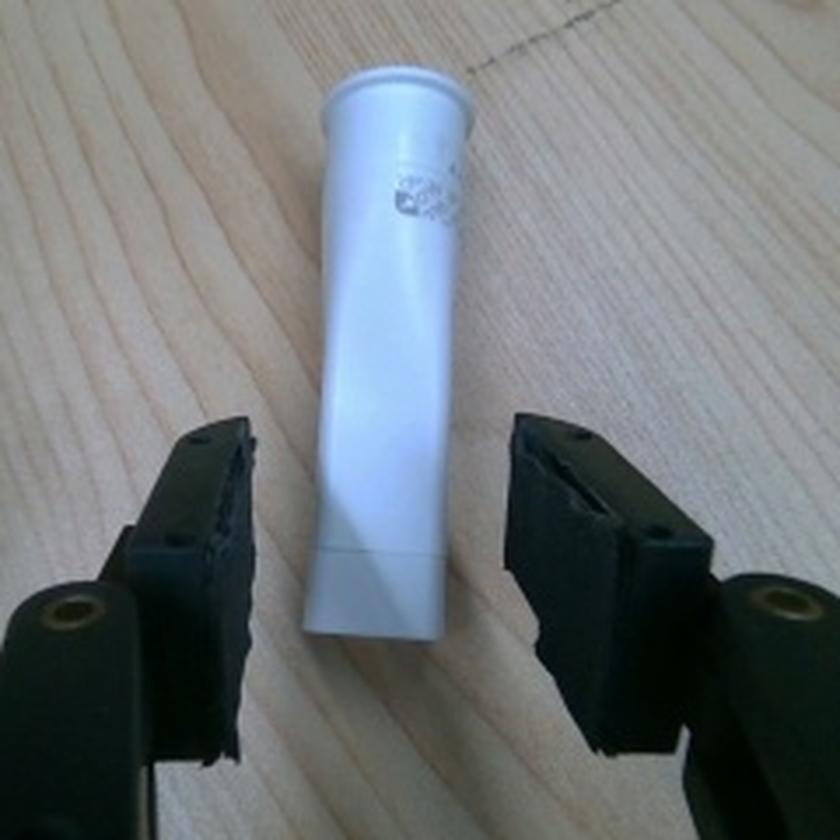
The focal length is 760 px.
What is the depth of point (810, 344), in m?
0.132
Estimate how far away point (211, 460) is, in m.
0.088
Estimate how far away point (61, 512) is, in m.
0.132
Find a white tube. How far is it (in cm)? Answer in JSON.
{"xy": [397, 113], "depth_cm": 11.9}
